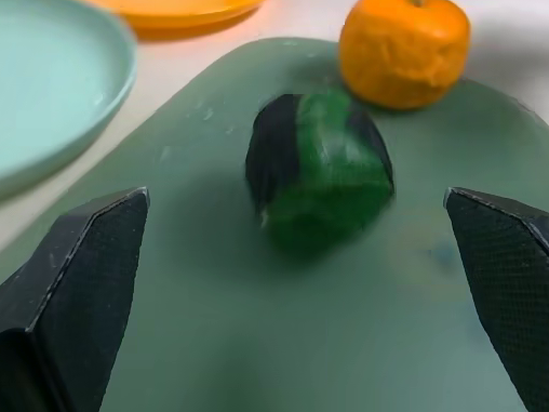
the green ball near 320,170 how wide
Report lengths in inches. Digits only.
2.0
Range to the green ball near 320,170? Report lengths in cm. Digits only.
13.7
